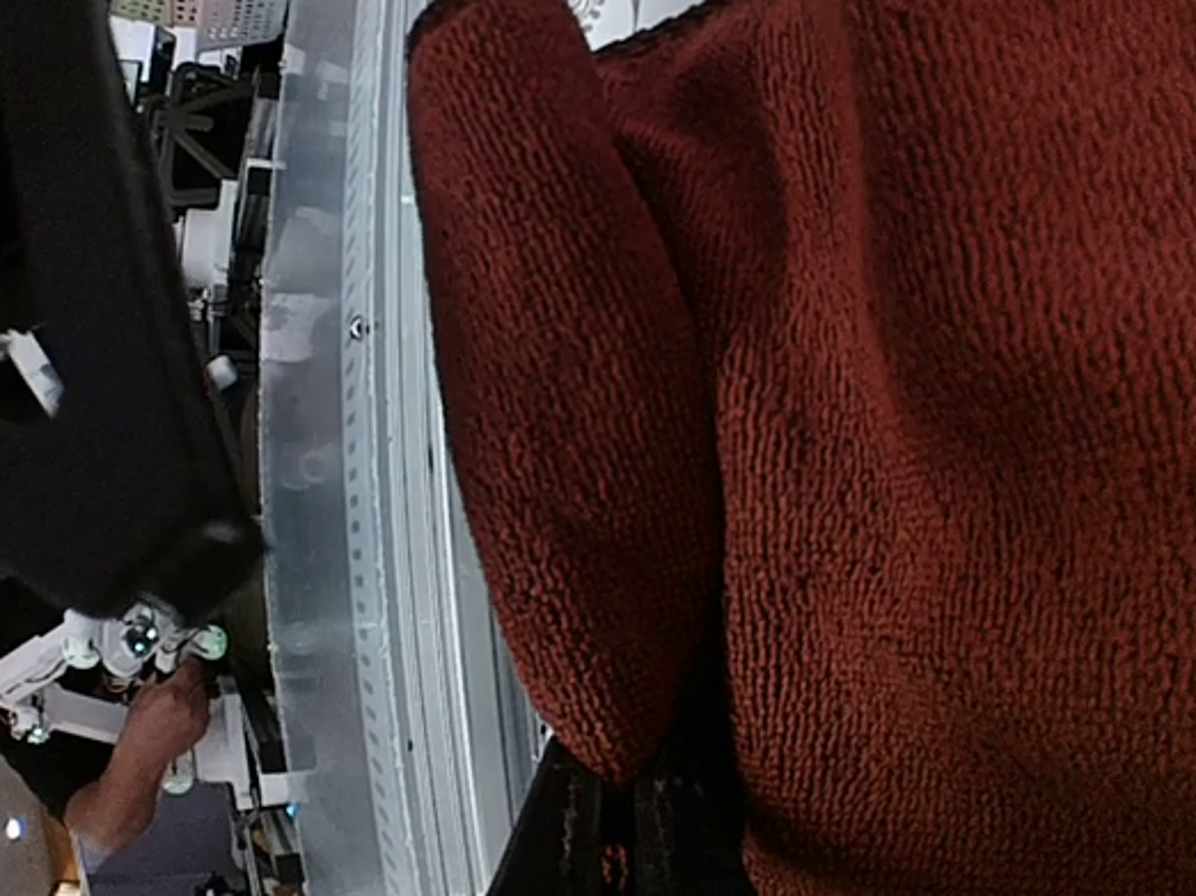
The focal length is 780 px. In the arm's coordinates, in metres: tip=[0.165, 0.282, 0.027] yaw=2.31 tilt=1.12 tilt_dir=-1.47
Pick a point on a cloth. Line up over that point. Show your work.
Cloth: pixel (885, 303)
Where the gripper would land: (666, 750)
Gap right in the image ~ 0.037 m
Gap up in the image ~ 0.054 m
Image right, in the arm's axes = (cos(yaw), sin(yaw)) = (cos(2.31), sin(2.31)) = (-0.674, 0.739)
Image up, in the arm's axes = (-sin(yaw), cos(yaw)) = (-0.739, -0.674)
Move = gap right * image right + gap up * image up = 0.037 * (-0.674, 0.739) + 0.054 * (-0.739, -0.674) = (-0.065, -0.009) m
New position = tip + move = (0.165, 0.282) + (-0.065, -0.009) = (0.100, 0.273) m
Distance to move = sqrt((-0.065)**2 + (-0.009)**2) = 0.066 m
Lined up already (within 0.02 m)? 0.066 >= 0.02, so no
